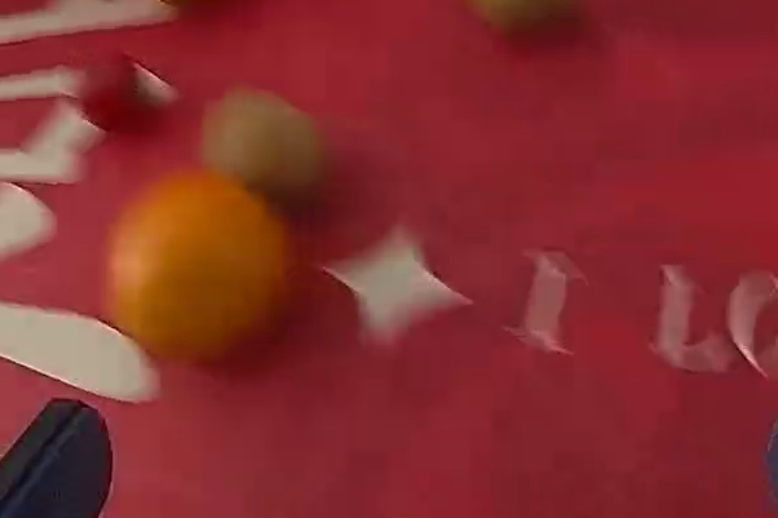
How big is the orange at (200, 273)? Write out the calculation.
True size: about 3.8 cm
Edge pixels: (200, 169), (200, 362)
Size in pixels = 362 - 169 = 193 px
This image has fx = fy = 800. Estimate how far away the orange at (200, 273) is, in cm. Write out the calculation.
Depth = focal length * true size / size in pixels = 800 * 3.8 / 193 = 15.8 cm
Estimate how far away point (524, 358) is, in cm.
14.8
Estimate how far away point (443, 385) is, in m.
0.148
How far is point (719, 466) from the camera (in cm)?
12.7
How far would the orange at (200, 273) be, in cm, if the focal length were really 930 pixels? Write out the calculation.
Depth = focal length * true size / size in pixels = 930 * 3.8 / 193 = 18.3 cm
